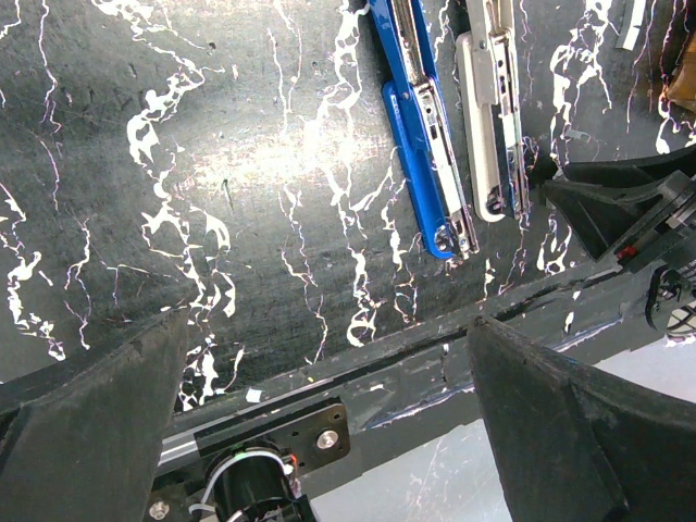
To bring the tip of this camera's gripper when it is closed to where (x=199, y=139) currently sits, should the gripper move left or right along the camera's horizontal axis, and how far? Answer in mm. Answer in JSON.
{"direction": "left", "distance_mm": 83}

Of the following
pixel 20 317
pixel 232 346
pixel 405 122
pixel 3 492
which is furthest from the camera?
pixel 232 346

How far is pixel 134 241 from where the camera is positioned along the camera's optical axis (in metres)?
0.291

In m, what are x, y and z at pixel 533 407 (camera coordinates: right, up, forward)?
(0.040, -0.032, 0.103)

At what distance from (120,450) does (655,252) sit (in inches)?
14.12

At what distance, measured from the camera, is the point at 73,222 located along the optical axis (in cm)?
27.2

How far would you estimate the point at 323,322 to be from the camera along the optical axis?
1.248 feet

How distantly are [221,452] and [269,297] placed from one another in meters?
0.143

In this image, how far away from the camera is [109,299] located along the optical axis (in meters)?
0.298

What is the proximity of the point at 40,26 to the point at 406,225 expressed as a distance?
0.870 feet

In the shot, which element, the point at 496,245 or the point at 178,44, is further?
the point at 496,245

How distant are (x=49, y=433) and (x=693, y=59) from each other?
1.677ft

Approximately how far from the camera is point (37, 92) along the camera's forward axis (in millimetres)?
240

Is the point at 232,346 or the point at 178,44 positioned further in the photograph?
the point at 232,346

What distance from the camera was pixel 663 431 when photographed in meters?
0.064

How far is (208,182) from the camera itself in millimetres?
296

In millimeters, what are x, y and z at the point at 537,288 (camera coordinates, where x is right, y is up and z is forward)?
(193, -28, 482)

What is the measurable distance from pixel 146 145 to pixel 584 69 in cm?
34.9

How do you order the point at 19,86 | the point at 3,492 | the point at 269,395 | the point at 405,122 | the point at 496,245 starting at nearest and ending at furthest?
the point at 3,492, the point at 19,86, the point at 405,122, the point at 269,395, the point at 496,245

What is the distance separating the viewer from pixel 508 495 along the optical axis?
11.7 cm

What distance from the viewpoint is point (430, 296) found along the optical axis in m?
0.421

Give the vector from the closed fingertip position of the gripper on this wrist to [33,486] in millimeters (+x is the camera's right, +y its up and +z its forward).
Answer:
(-43, -17, -77)

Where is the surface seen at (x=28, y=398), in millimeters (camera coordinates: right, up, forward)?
(-54, -23, 77)

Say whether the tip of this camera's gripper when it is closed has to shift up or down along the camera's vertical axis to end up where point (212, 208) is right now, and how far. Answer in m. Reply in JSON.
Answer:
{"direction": "up", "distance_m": 0.053}

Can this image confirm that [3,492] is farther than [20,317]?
No

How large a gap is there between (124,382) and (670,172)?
37.8 centimetres

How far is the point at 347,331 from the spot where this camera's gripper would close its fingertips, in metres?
0.249
